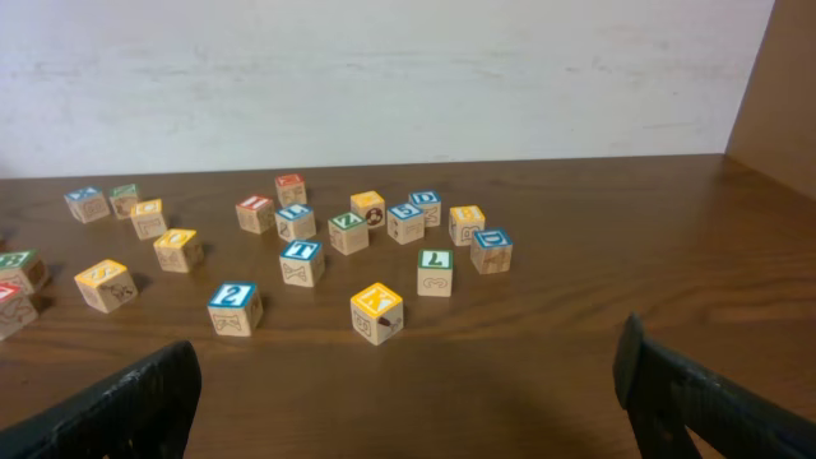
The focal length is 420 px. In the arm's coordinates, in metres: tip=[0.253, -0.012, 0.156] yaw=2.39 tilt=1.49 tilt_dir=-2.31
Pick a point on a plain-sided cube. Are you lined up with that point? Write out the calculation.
Plain-sided cube: pixel (375, 304)
Going straight down, the gripper lands: below the image
Offset right in the image ≈ -0.028 m
Offset up in the image ≈ 0.179 m
Image right, in the arm's axes = (cos(yaw), sin(yaw)) = (cos(2.39), sin(2.39)) = (-0.731, 0.683)
Image up, in the arm's axes = (-sin(yaw), cos(yaw)) = (-0.683, -0.731)
Move = offset right * image right + offset up * image up = -0.028 * (-0.731, 0.683) + 0.179 * (-0.683, -0.731) = (-0.102, -0.150) m
Goal = tip + move = (0.253, -0.012) + (-0.102, -0.150) = (0.151, -0.162) m
Distance to move = sqrt((-0.102)^2 + (-0.150)^2) = 0.181 m
Lined up (within 0.02 m)? 0.181 >= 0.02, so no
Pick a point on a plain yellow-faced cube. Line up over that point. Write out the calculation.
Plain yellow-faced cube: pixel (106, 284)
Going straight down, the gripper lands: below the image
Offset right in the image ≈ -0.255 m
Offset up in the image ≈ 0.207 m
Image right, in the arm's axes = (cos(yaw), sin(yaw)) = (cos(2.39), sin(2.39)) = (-0.731, 0.683)
Image up, in the arm's axes = (-sin(yaw), cos(yaw)) = (-0.683, -0.731)
Move = offset right * image right + offset up * image up = -0.255 * (-0.731, 0.683) + 0.207 * (-0.683, -0.731) = (0.045, -0.325) m
Goal = tip + move = (0.253, -0.012) + (0.045, -0.325) = (0.298, -0.337) m
Distance to move = sqrt(0.045^2 + (-0.325)^2) = 0.328 m
Lined up before moving (within 0.02 m)? 0.328 >= 0.02, so no
